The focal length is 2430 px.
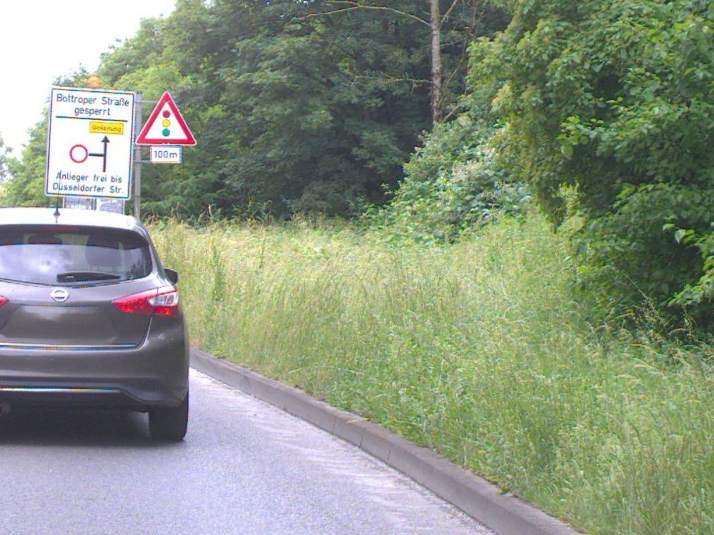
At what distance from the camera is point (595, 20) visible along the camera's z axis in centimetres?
1809

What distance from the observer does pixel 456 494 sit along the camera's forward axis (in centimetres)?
1327

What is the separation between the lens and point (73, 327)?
1512 cm

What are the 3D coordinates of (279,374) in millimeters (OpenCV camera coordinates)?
(-658, 904, 20699)

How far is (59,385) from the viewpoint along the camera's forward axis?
15138 mm

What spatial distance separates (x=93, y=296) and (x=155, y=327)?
44 centimetres

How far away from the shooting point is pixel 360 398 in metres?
17.5

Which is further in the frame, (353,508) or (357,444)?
(357,444)

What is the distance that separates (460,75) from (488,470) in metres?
38.0

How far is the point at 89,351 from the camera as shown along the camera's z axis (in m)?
15.2

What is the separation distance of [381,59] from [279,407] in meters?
36.3

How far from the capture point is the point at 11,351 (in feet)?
49.8

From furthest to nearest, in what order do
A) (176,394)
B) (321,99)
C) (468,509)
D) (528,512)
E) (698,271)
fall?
(321,99) > (698,271) > (176,394) > (468,509) > (528,512)

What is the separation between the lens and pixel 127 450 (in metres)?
15.5

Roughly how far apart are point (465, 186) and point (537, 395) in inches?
1063

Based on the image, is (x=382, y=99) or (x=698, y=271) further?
(x=382, y=99)

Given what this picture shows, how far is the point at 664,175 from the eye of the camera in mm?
17845

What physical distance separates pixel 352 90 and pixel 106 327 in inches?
1787

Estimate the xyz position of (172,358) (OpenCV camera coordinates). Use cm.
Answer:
(-116, 57, 1528)

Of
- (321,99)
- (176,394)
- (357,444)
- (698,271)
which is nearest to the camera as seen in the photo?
(176,394)

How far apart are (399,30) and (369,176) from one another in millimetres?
3273

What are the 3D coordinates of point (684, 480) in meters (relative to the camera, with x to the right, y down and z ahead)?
(1.32, 0.85, 9.81)

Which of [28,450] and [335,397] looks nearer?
[28,450]
